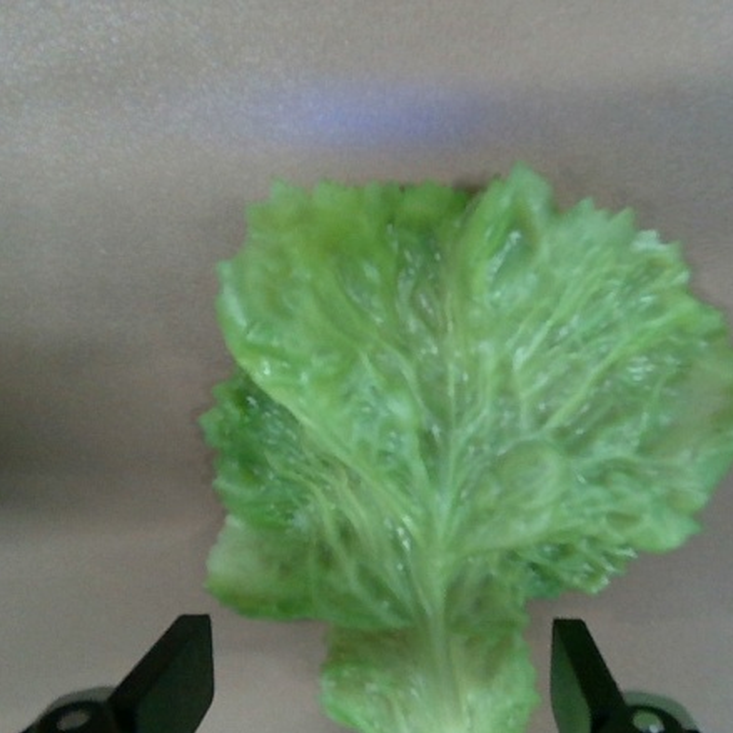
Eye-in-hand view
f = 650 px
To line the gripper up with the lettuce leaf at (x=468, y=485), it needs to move 1.8 cm right.
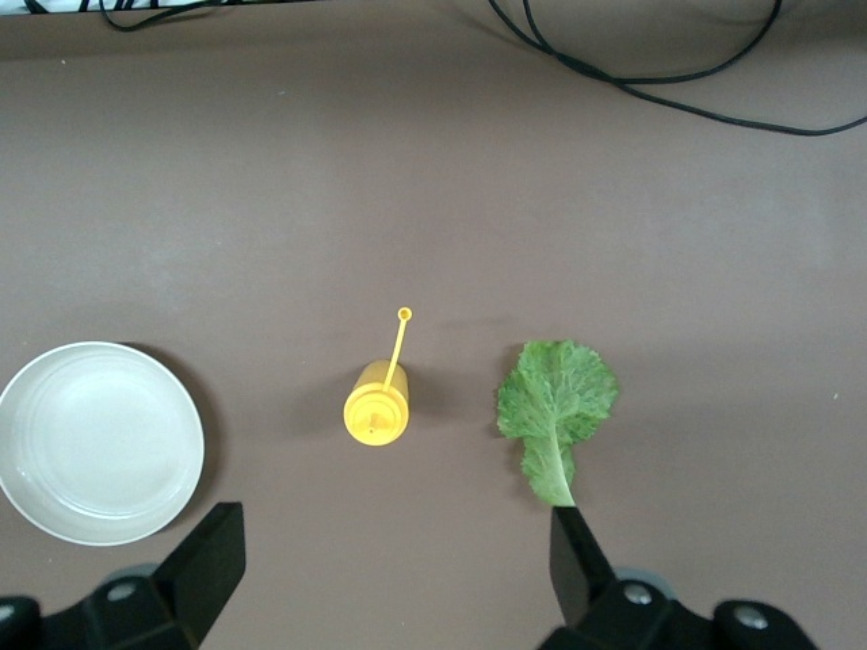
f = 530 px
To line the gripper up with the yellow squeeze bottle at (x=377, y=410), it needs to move 3.0 cm left.
